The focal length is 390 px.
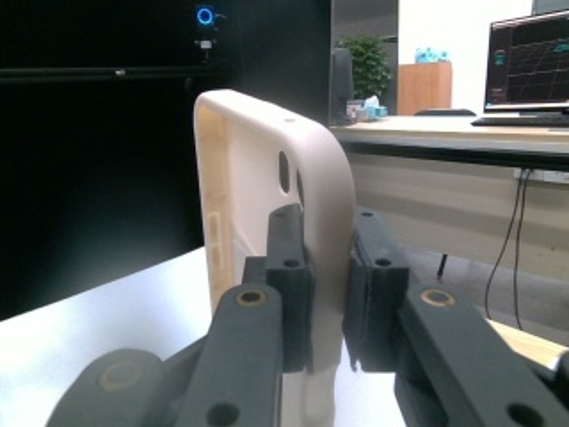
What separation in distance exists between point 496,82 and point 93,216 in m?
1.657

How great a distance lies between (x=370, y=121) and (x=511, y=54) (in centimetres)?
63.8

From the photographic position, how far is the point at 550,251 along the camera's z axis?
128.7cm

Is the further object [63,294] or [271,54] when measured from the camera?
[271,54]

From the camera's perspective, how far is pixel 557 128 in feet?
4.164

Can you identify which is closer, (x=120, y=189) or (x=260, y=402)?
(x=260, y=402)

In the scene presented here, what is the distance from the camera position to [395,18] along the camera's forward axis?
4.591m

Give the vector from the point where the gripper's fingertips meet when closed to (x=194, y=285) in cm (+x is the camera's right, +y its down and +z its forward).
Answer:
(-14.0, 9.9, 45.2)

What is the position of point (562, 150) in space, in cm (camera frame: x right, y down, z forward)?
(69.0, -15.6, 94.8)

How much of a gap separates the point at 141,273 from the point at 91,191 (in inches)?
33.39

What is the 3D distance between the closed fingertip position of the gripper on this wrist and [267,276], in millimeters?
38

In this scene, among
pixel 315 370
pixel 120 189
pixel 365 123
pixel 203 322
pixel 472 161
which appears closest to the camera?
pixel 315 370

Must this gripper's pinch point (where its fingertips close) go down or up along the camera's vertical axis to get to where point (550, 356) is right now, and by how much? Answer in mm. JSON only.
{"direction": "down", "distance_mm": 139}

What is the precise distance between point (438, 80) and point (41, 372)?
4.555 m

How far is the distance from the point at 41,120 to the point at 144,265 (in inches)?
24.90

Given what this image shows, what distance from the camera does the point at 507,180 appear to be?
4.282 ft

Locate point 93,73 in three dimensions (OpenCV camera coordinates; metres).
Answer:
(-0.618, -0.452, 1.243)

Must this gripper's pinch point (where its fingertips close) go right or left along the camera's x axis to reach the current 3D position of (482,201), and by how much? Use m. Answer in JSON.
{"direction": "right", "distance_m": 0.705}

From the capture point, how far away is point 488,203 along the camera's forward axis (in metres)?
1.372

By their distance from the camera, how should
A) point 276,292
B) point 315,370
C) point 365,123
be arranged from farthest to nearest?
point 365,123
point 315,370
point 276,292

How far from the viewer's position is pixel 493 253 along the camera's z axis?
1.408 metres

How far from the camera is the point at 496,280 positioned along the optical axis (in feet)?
4.822

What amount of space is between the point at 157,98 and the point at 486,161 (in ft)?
3.697

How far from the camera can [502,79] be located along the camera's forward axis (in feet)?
5.128

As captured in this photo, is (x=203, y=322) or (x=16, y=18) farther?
(x=16, y=18)

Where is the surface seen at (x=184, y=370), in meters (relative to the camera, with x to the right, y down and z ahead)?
(-0.016, 0.025, 0.062)

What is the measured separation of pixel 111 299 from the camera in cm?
54.4
